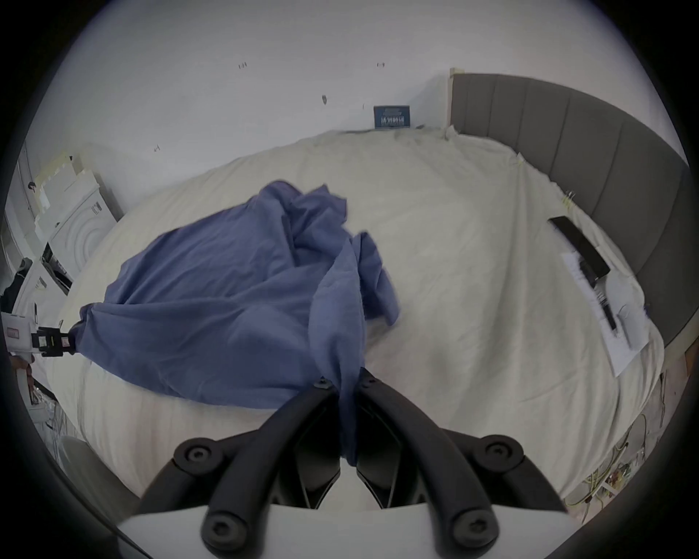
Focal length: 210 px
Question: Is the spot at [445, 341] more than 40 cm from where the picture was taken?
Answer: No

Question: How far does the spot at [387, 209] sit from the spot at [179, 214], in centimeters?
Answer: 57.7 cm

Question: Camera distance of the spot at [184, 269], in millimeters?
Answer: 266 mm

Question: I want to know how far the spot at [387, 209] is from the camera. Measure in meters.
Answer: 0.309 m

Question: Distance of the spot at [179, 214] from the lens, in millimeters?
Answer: 447 mm

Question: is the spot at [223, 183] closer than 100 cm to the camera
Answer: Yes

